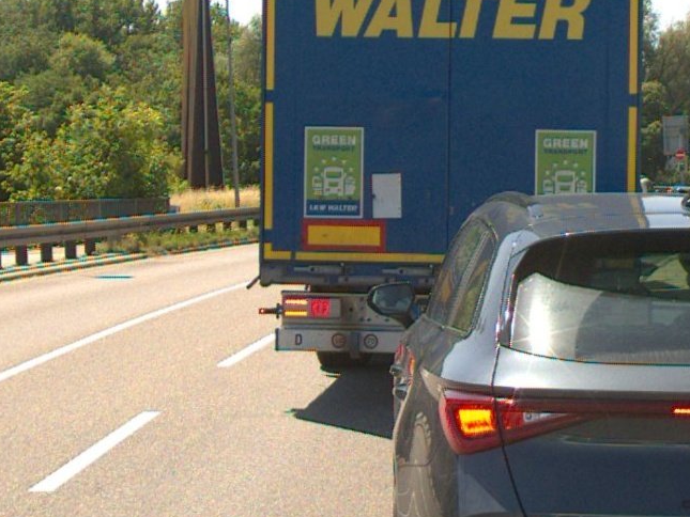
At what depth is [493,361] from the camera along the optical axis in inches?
176

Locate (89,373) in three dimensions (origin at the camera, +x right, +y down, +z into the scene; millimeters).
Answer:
(-2027, 868, 13793)

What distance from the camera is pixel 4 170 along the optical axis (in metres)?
46.4

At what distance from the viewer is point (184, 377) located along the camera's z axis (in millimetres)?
13444

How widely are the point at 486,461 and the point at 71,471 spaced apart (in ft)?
17.1

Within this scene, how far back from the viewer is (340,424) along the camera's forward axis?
37.0 ft

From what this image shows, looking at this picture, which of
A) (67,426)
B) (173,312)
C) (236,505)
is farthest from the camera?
(173,312)

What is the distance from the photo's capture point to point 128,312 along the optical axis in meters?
20.4

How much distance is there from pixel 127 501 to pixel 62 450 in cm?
150

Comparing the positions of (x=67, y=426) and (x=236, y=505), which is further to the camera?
(x=67, y=426)

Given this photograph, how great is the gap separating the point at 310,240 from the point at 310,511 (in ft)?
12.1

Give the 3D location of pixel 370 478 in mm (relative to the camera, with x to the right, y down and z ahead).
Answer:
(133, 1072, 8934)

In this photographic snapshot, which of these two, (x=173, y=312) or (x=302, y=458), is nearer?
(x=302, y=458)

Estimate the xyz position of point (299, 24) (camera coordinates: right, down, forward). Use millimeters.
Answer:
(-312, -1515, 11616)

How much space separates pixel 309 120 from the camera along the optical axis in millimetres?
11631

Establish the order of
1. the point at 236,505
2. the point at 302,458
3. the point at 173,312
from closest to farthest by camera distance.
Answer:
1. the point at 236,505
2. the point at 302,458
3. the point at 173,312

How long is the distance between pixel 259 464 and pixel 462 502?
5.13 meters

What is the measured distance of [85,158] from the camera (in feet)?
148

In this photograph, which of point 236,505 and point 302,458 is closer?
point 236,505

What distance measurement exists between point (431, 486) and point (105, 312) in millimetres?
16087

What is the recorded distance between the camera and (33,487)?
8.63m

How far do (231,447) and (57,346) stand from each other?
6410mm

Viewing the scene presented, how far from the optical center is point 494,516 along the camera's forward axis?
426 cm
